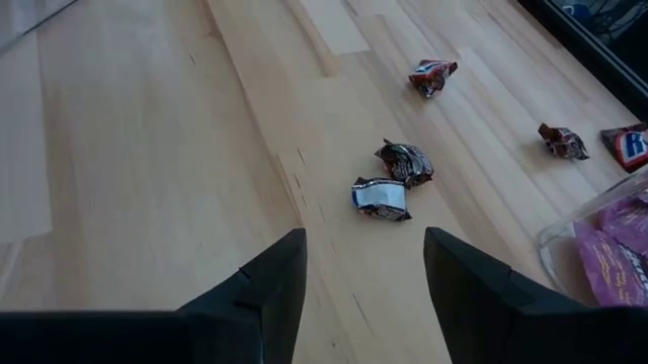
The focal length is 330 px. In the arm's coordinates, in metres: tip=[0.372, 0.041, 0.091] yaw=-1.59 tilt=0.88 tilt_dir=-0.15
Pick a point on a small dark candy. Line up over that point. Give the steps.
Small dark candy: pixel (408, 165)
Going straight down, the gripper lands at: (319, 299)
Error right in the picture ~ 0.060 m
Error up in the picture ~ 0.089 m
Picture right, in the arm's axes = (cos(yaw), sin(yaw)) = (cos(-1.59), sin(-1.59)) = (-0.019, -1.000)
Picture up, in the arm's axes = (-sin(yaw), cos(yaw)) = (1.000, -0.019)
Move = error right * picture right + error up * picture up = 0.060 * (-0.019, -1.000) + 0.089 * (1.000, -0.019) = (0.088, -0.062) m
Target = tip + move = (0.372, 0.041) + (0.088, -0.062) = (0.460, -0.021) m
Distance to move = sqrt(0.088**2 + (-0.062)**2) = 0.108 m
Lined up before moving (within 0.02 m)? 0.108 >= 0.02, so no
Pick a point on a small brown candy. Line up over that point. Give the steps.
Small brown candy: pixel (565, 145)
Going straight down, the gripper lands at: (319, 299)
Error right in the picture ~ 0.206 m
Error up in the picture ~ 0.127 m
Picture right, in the arm's axes = (cos(yaw), sin(yaw)) = (cos(-1.59), sin(-1.59)) = (-0.019, -1.000)
Picture up, in the arm's axes = (-sin(yaw), cos(yaw)) = (1.000, -0.019)
Move = error right * picture right + error up * picture up = 0.206 * (-0.019, -1.000) + 0.127 * (1.000, -0.019) = (0.123, -0.208) m
Target = tip + move = (0.372, 0.041) + (0.123, -0.208) = (0.495, -0.167) m
Distance to move = sqrt(0.123**2 + (-0.208)**2) = 0.242 m
Lined up before moving (within 0.02 m)? 0.242 >= 0.02, so no
